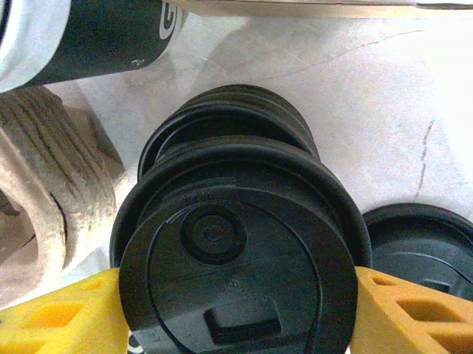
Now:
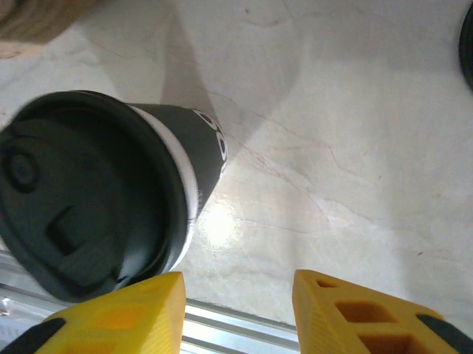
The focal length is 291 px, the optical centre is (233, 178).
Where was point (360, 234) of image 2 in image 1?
out of view
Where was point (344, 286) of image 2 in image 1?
on the gripper
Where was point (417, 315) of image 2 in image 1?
on the gripper
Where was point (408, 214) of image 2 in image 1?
out of view
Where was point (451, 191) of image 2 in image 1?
out of view
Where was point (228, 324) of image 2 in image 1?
out of view
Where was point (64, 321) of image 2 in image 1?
on the gripper
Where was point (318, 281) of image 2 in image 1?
on the gripper
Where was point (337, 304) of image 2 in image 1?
on the gripper
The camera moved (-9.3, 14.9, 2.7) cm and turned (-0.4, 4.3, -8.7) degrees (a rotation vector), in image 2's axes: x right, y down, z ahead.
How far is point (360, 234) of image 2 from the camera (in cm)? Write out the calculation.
Same point in image 1: out of view, so can't triangulate
Depth by eye ≈ 21.5 cm
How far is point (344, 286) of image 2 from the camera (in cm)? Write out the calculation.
Same point in image 1: it moves with the camera, so can't triangulate
Depth by eye ≈ 7.7 cm
